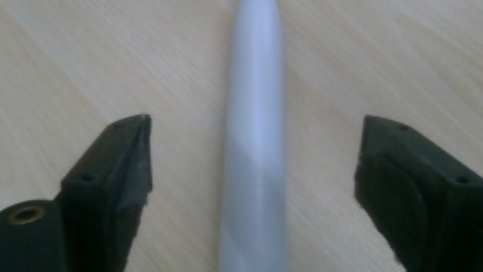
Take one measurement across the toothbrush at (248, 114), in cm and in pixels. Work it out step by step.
Real span ~ 2.5 cm
Opposite edges: (226, 114), (283, 114)
Apparent span = 283 - 226 = 57 px
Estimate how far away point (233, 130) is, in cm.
15.9
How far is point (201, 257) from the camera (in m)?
0.153
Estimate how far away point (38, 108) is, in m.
0.172
